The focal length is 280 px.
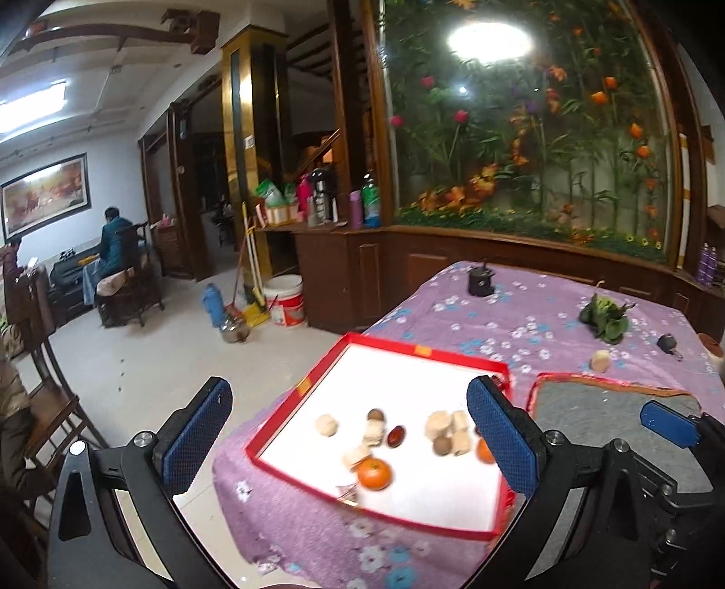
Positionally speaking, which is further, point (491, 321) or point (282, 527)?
point (491, 321)

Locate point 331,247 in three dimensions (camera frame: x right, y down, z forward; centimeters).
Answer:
(-10.4, -30.1, 167.1)

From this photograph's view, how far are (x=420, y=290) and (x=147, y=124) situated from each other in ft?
16.35

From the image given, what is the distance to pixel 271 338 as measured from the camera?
1935 mm

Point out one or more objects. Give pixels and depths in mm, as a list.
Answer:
- dark red date (395, 436): 270 mm
- red-rimmed tray (410, 350): 409 mm
- purple floral cloth (490, 317): 525 mm

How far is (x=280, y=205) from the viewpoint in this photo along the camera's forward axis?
1.94 metres

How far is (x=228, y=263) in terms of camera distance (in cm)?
381.6

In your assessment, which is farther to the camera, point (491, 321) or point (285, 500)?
point (491, 321)

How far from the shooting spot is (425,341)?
18.73 inches

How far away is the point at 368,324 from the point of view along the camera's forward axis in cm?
185.6

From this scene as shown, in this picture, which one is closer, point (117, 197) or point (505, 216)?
point (505, 216)

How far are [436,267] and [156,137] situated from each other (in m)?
4.77

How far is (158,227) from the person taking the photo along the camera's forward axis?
3442mm

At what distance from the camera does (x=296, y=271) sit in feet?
7.68

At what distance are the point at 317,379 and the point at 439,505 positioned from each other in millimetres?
229

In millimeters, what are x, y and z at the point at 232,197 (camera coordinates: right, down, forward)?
(-996, -853, 2157)

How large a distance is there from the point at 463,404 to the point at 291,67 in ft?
14.67

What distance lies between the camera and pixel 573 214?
1.06 m
